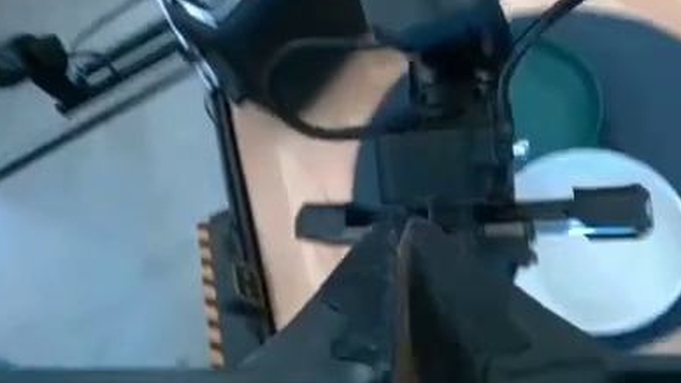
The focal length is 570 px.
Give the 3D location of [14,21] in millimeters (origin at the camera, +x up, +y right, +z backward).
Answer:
(900, -1730, -2986)

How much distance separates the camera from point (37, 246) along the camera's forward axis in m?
2.190

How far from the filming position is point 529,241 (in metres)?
0.298

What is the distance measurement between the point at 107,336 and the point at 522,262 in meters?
1.816

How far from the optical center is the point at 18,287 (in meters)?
2.136

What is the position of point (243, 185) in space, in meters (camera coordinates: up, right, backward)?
(0.009, -0.122, -0.726)

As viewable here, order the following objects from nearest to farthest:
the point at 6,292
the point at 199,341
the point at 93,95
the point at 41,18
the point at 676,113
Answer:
the point at 676,113 < the point at 93,95 < the point at 199,341 < the point at 6,292 < the point at 41,18

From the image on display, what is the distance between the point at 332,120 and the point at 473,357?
2.126 feet

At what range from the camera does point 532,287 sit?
504 millimetres

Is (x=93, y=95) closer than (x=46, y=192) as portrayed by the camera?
Yes

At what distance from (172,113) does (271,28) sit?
1.678 m

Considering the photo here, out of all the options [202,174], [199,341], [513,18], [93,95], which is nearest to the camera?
[513,18]

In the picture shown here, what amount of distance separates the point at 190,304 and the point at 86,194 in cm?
74.5

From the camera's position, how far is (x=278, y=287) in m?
0.645

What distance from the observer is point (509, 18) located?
65.7cm

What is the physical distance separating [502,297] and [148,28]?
929 mm

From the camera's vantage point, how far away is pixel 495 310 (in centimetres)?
6.9

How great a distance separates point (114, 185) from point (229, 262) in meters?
1.695

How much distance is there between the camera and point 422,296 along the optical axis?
92 millimetres

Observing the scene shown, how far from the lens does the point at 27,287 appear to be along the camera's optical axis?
2117mm

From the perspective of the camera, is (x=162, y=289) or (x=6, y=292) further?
(x=6, y=292)

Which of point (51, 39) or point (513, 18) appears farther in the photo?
point (51, 39)

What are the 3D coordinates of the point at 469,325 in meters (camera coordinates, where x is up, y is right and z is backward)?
(-0.016, 0.015, -0.069)
